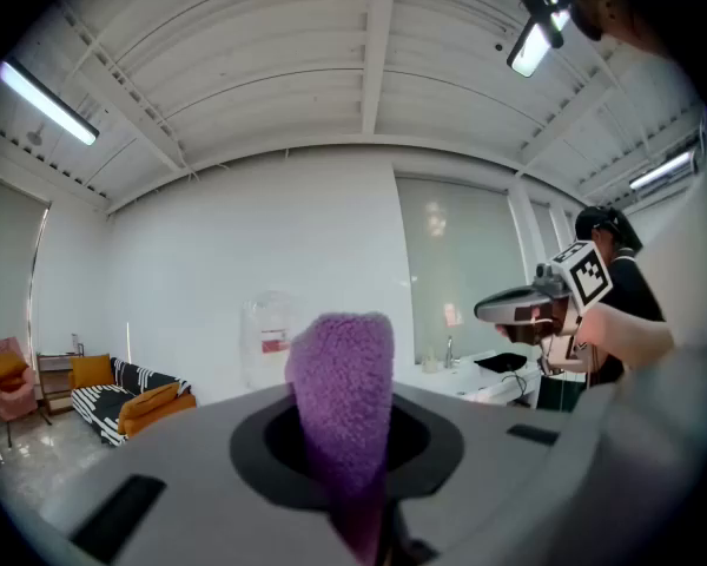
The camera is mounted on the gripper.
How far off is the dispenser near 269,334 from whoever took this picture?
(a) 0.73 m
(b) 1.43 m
a
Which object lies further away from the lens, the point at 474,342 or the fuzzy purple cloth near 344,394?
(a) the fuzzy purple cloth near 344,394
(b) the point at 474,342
b
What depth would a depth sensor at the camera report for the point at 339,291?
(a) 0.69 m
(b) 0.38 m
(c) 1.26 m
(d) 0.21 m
c
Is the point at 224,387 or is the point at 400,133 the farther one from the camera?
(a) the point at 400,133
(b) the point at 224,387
a
